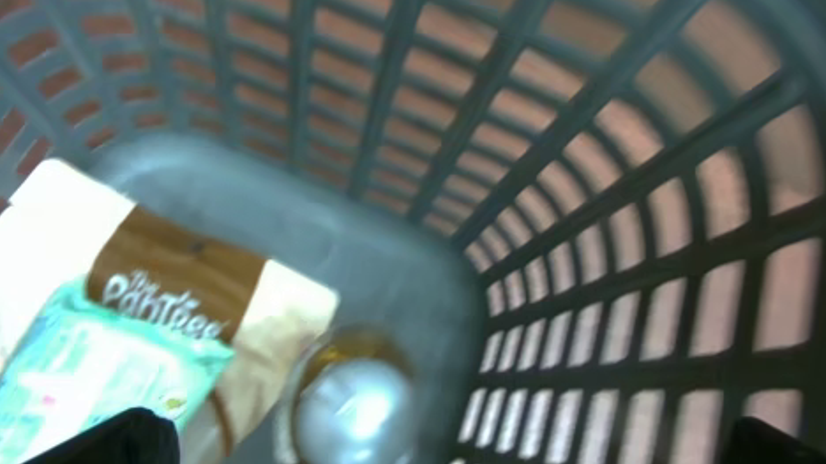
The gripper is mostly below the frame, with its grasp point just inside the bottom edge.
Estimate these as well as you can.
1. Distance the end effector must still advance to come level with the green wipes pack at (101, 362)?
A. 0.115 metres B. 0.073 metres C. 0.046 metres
A
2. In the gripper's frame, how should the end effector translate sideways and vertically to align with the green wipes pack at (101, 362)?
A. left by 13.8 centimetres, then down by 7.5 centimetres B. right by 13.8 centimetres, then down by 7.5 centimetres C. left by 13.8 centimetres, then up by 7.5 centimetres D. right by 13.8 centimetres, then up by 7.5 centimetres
A
